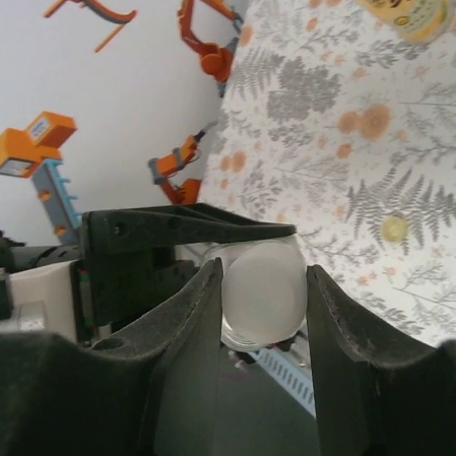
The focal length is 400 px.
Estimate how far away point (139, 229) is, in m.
0.214
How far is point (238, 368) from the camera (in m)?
0.655
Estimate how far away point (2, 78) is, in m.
0.608
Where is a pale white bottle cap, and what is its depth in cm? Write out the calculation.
Pixel: (263, 284)
Edges: (264, 243), (264, 345)
Size in pixels = 345 - 243 = 102 px
Real size ≈ 3.6 cm
Distance = focal length · real size / size in pixels = 400 · 3.6 / 102 = 14.1 cm
